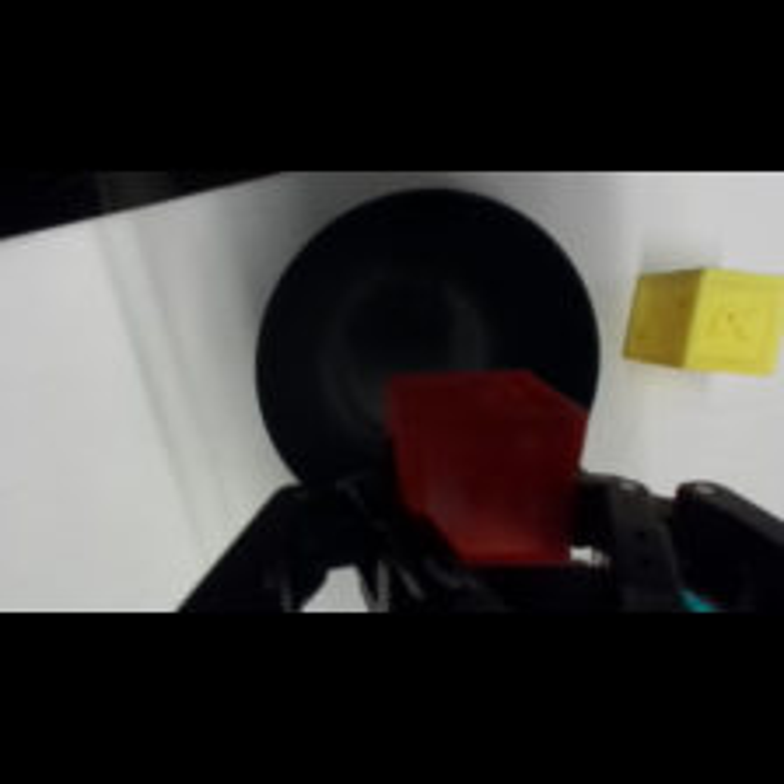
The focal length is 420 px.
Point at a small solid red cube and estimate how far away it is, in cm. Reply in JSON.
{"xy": [491, 460], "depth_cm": 11.8}
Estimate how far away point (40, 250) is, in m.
0.24
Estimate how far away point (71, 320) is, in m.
0.25
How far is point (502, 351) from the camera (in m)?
0.27
